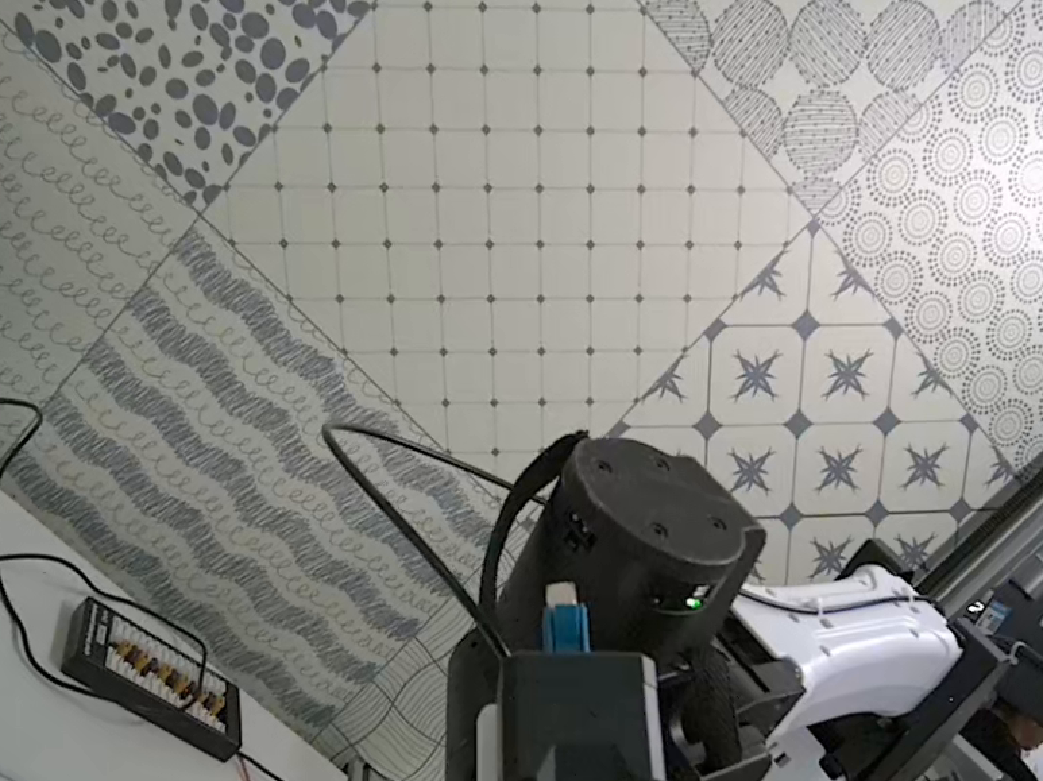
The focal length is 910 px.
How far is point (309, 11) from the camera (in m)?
0.648
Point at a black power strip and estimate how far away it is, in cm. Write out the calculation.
Pixel: (122, 660)
Edge pixels: (69, 629), (239, 723)
Apparent size = sqrt((239 - 69)**2 + (723 - 629)**2) = 194 px
Actual size ~ 13.6 cm
Distance from the camera = focal length * actual size / apparent size = 910 * 13.6 / 194 = 63.8 cm
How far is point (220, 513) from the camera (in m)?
0.739
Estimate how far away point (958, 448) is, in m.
0.782
